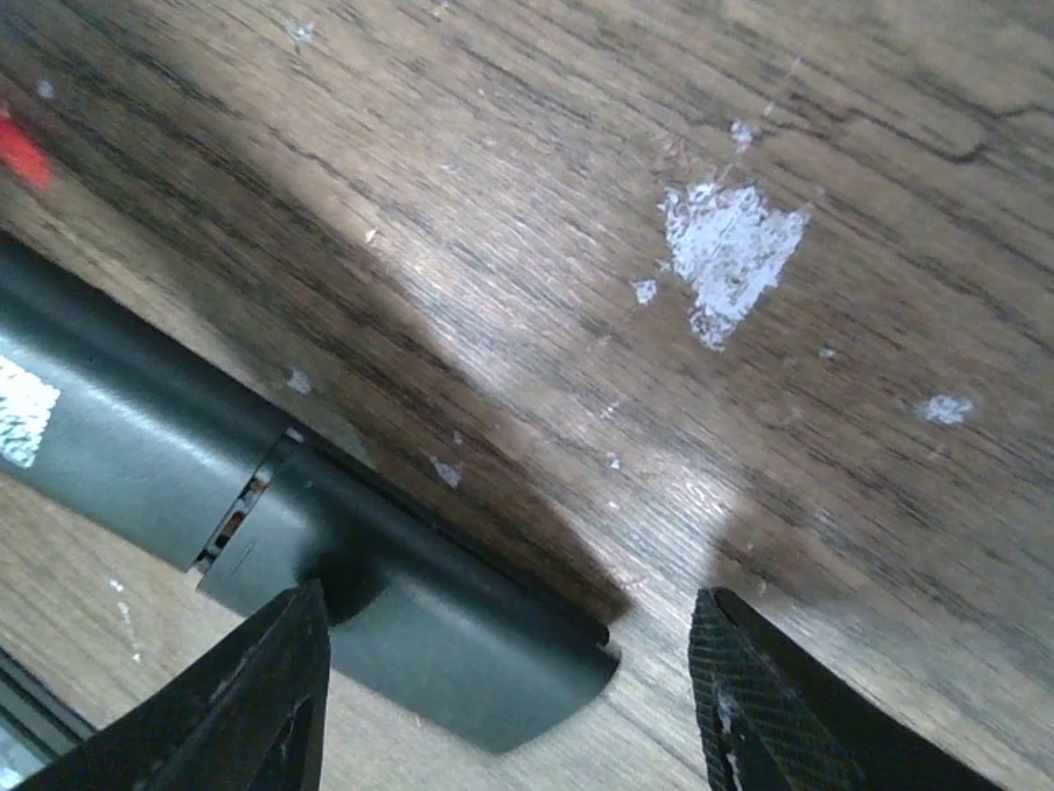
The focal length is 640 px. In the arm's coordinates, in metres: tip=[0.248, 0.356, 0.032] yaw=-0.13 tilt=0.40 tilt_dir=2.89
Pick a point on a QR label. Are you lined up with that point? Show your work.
QR label: pixel (27, 396)
Spot straight below the gripper: (551, 599)
Gap right in the picture ~ -0.067 m
Gap up in the picture ~ 0.034 m
Picture right, in the arm's axes = (cos(yaw), sin(yaw)) = (cos(-0.13), sin(-0.13)) = (0.992, -0.130)
Picture up, in the arm's axes = (-sin(yaw), cos(yaw)) = (0.130, 0.992)
Move = gap right * picture right + gap up * picture up = -0.067 * (0.992, -0.130) + 0.034 * (0.130, 0.992) = (-0.062, 0.042) m
Goal = tip + move = (0.248, 0.356) + (-0.062, 0.042) = (0.186, 0.398) m
Length of the move = sqrt((-0.062)**2 + 0.042**2) = 0.075 m
Lined up (within 0.02 m)? 0.075 >= 0.02, so no
